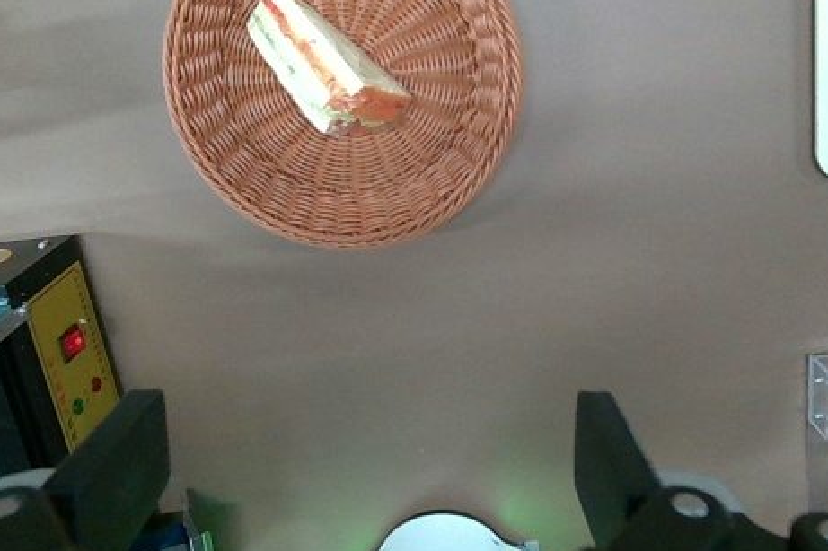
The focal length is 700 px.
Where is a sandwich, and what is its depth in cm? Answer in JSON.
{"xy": [327, 63], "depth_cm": 50.9}
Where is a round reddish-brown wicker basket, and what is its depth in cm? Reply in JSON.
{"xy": [209, 144], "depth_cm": 59.9}
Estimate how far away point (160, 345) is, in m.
0.70
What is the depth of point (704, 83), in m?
0.62
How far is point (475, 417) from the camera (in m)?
0.72
